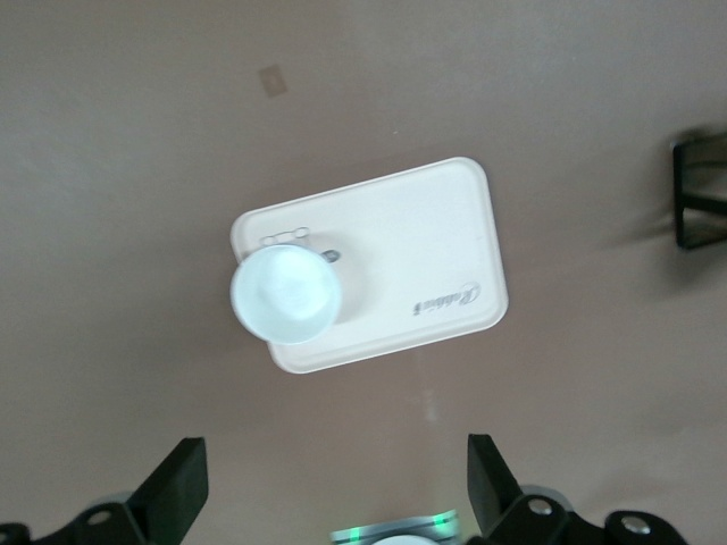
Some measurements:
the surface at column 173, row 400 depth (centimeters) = 59.6
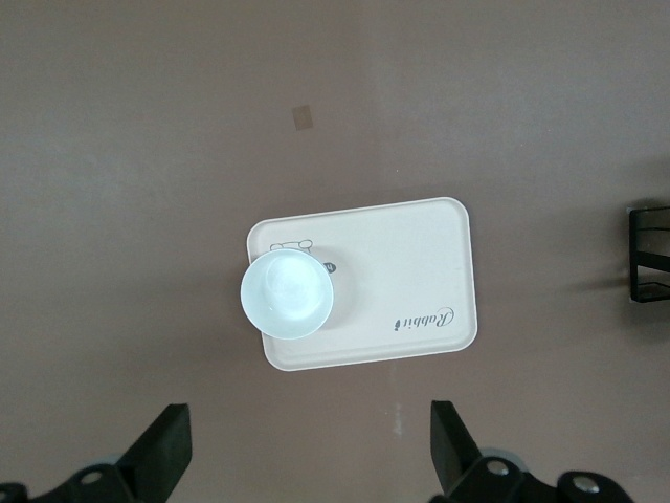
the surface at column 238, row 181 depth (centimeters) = 55.7
